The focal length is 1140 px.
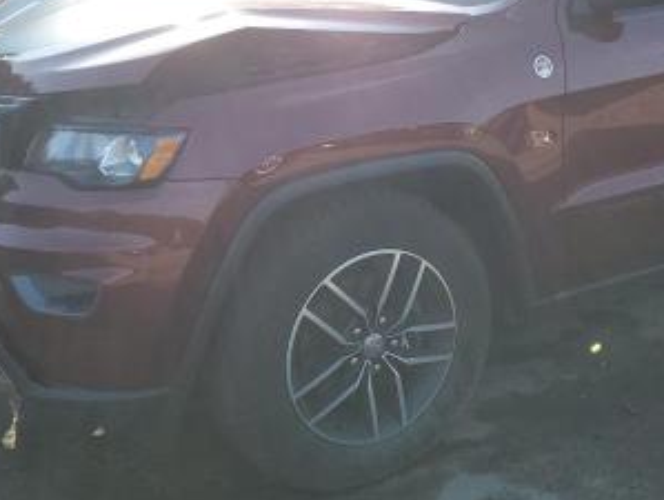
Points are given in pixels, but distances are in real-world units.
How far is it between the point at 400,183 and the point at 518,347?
1321 mm

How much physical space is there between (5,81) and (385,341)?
1.22 metres

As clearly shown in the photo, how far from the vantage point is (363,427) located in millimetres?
3297

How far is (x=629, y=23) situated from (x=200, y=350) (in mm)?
1665

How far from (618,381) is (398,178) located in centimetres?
131

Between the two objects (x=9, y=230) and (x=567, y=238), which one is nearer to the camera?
(x=9, y=230)

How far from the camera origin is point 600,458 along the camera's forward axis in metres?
3.41

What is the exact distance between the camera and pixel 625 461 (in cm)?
339

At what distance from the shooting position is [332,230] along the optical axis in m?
3.05

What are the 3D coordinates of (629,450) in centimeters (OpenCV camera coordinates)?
(91, 61, 346)

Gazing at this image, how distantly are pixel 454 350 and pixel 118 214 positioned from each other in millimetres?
1095

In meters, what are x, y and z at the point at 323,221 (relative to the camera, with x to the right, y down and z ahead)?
(-0.02, -0.08, 3.05)

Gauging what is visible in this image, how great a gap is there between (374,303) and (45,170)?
94cm

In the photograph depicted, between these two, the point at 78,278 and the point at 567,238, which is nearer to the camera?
the point at 78,278

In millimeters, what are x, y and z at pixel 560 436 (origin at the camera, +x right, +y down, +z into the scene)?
(717, 586, 3571)

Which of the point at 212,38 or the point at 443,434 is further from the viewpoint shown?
the point at 443,434

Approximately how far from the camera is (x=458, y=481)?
132 inches

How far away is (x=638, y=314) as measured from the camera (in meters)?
4.55

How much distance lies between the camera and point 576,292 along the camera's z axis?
3.57 m

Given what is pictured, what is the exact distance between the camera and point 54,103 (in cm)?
290

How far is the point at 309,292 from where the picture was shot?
3044 mm
